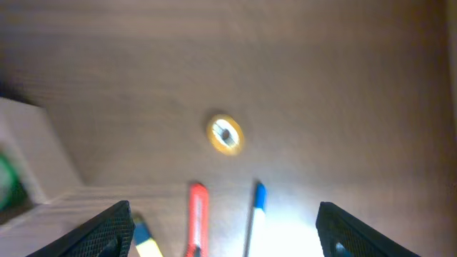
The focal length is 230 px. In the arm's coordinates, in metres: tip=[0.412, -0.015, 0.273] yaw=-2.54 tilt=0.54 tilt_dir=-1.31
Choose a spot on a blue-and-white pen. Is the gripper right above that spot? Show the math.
Blue-and-white pen: pixel (255, 245)
Spot straight below the gripper: (192, 162)
Offset right in the image: about 0.104 m
Offset up in the image: about -0.136 m
Image right, in the arm's axes = (cos(yaw), sin(yaw)) = (cos(-2.54), sin(-2.54)) = (-0.824, -0.566)
Image up, in the arm's axes = (-sin(yaw), cos(yaw)) = (0.566, -0.824)
Move = offset right * image right + offset up * image up = 0.104 * (-0.824, -0.566) + (-0.136) * (0.566, -0.824) = (-0.163, 0.053) m
New position = tip + move = (0.412, -0.015) + (-0.163, 0.053) = (0.249, 0.038) m
Length of the move = sqrt((-0.163)^2 + 0.053^2) = 0.171 m
Lined up (within 0.02 m)? 0.171 >= 0.02, so no
